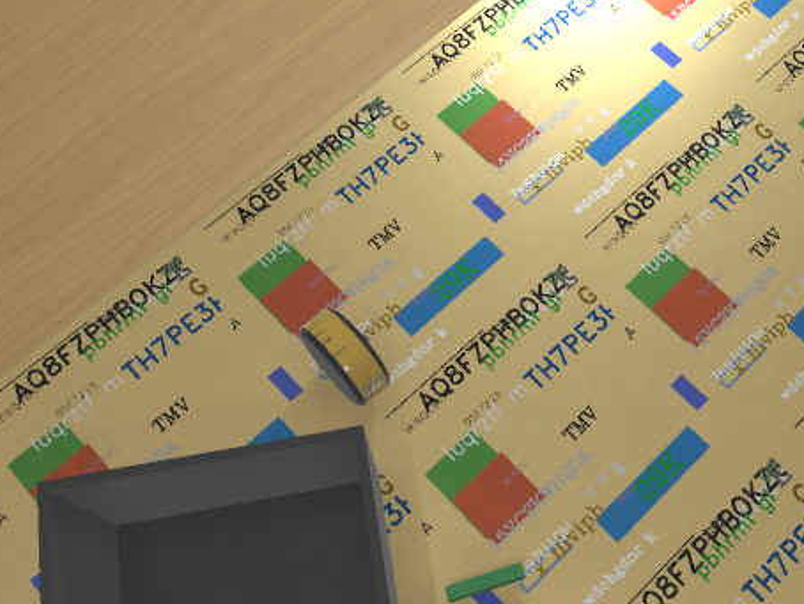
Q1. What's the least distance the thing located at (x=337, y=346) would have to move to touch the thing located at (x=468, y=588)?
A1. 16.3 centimetres

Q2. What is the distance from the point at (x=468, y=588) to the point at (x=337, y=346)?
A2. 22.2 centimetres

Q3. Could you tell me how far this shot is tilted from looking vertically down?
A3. 22°

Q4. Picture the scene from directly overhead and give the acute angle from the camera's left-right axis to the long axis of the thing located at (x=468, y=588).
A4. 16°

